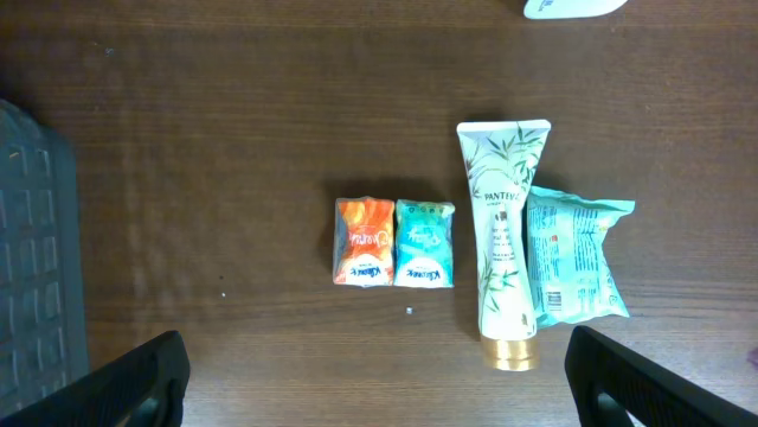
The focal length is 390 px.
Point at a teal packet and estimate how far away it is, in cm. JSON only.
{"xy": [424, 217], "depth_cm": 32.5}
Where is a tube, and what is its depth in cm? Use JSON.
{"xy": [501, 144], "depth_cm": 32.1}
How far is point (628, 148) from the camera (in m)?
0.361
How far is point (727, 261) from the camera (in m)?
0.370
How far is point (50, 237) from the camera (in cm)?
30.2
